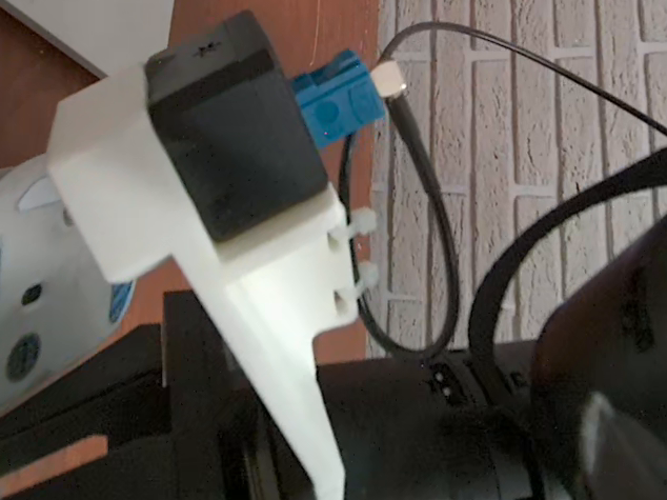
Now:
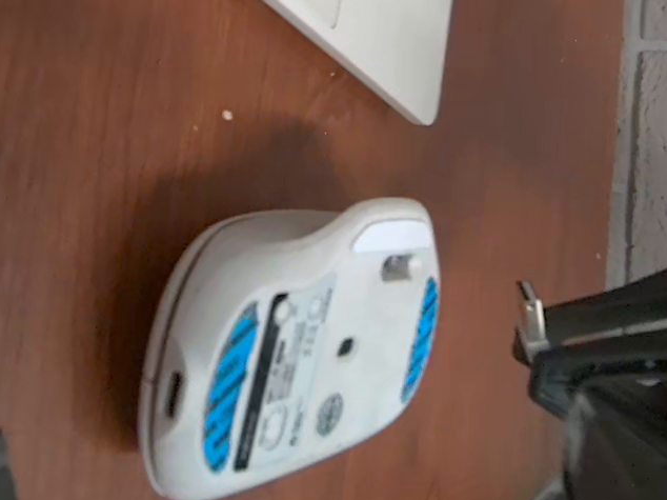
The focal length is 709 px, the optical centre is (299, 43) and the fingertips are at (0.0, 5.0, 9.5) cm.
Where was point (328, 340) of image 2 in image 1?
[6, 295]
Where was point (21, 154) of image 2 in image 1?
out of view
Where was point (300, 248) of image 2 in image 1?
out of view
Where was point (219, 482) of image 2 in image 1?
out of view
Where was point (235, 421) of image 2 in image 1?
out of view
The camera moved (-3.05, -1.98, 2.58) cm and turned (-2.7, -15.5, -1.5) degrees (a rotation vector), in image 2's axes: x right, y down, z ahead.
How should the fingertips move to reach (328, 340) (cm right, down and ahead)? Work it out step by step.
Match in image 1: (6, 295)
Lens distortion: small
Corrected for the turn = (6, 295) rotated by (2.7, 15.5, 1.5) degrees = (210, 237)
Parallax in x = 210 − 328 = -118 px
Pixels from centre = 210 − 299 = -89 px
Depth = (focal length × move right − pixels from centre × move ahead) / parallax = (709 × (-3.05) − (-89) × 2.58) / (-118) = (-2162.45 − (-229.62)) / (-118) = -1932.83 / (-118) = 16.4 cm
Right of the camera ≈ 0.7 cm
Down from the camera ≈ 6.4 cm
From the fingertips = (right, down, depth) − fingertips = (0.7, 6.4, 16.4) − (0.0, 5.0, 9.5) = (0.7, 1.4, 6.9) cm
Would the fingertips close on that exact spot? no
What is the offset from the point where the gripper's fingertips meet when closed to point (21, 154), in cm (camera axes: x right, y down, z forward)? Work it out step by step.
Match in image 1: out of view, so can't triangulate
Depth ≈ 13.0 cm
Right of the camera = (x − centre x) × depth / focal length = (21 − 299) × 13.0 / 709 = -5.1 cm
Down from the camera = (y − centre y) × depth / focal length = (154 − 43) × 13.0 / 709 = 2.0 cm
From the fingertips = (right, down, depth) − fingertips = (-5.1, 2.0, 13.0) − (0.0, 5.0, 9.5) = (-5.1, -3.0, 3.5) cm
Would the fingertips close on that exact spot? no
